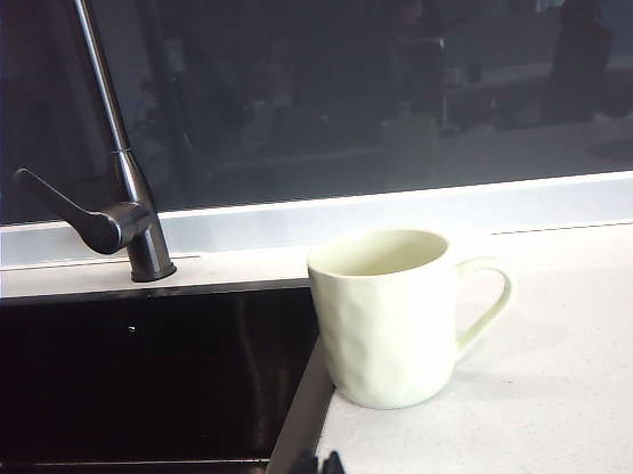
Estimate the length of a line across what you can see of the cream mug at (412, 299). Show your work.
Actual size: about 10.8 cm
Opposite edges: (401, 229), (428, 396)
Size in the image = sqrt((428 - 401)^2 + (396 - 229)^2) = 169 px
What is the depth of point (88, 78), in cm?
52.2
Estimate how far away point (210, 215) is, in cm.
62.8
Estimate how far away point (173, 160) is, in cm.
62.5
